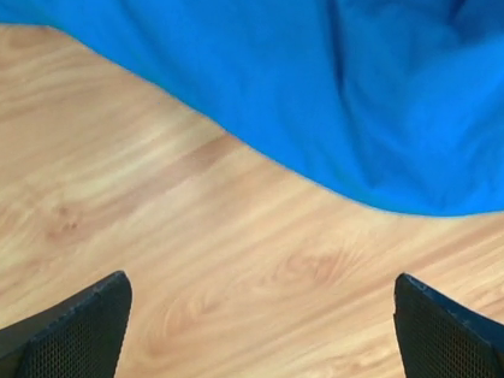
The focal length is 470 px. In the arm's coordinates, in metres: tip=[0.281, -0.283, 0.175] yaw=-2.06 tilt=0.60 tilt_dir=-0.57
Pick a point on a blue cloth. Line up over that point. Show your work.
Blue cloth: at (444, 72)
Where the gripper would land: (247, 189)
Gap right in the picture ≈ 0.103 m
Gap up in the picture ≈ 0.072 m
Picture right, in the arm's axes = (cos(yaw), sin(yaw)) = (cos(-2.06), sin(-2.06)) = (-0.470, -0.883)
Picture up, in the arm's axes = (-sin(yaw), cos(yaw)) = (0.883, -0.470)
Move = gap right * picture right + gap up * picture up = 0.103 * (-0.470, -0.883) + 0.072 * (0.883, -0.470) = (0.015, -0.125) m
New position = tip + move = (0.281, -0.283) + (0.015, -0.125) = (0.296, -0.408) m
Length of the move = sqrt(0.015^2 + (-0.125)^2) = 0.126 m
Already lined up (within 0.02 m)? 0.126 >= 0.02, so no
